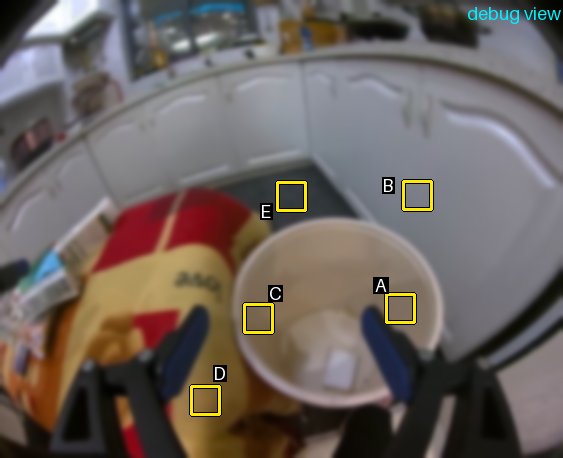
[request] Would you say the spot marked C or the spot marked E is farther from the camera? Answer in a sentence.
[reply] I think the spot marked E.
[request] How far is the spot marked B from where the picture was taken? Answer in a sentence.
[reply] The camera is 0.513 m from the spot marked B.
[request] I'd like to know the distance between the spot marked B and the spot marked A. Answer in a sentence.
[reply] I get 0.344 m.
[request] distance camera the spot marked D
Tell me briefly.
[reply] About 0.124 m from the camera.
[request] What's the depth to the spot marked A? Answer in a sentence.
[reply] It's roughly 0.308 m from the lens.
